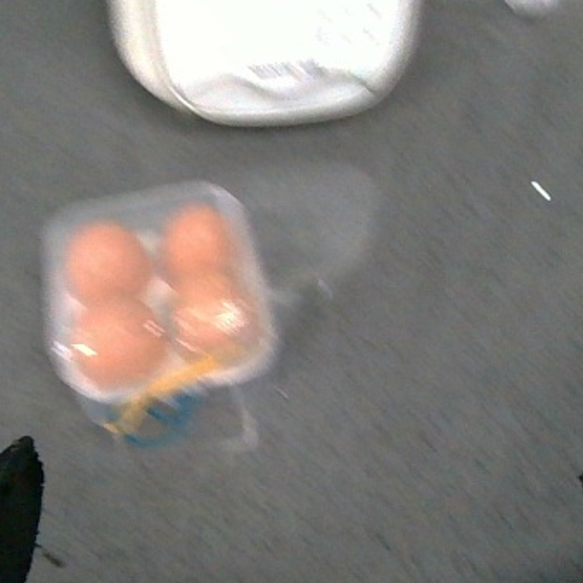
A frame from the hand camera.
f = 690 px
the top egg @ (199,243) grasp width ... 0.034 meters
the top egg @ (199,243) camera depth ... 0.341 meters
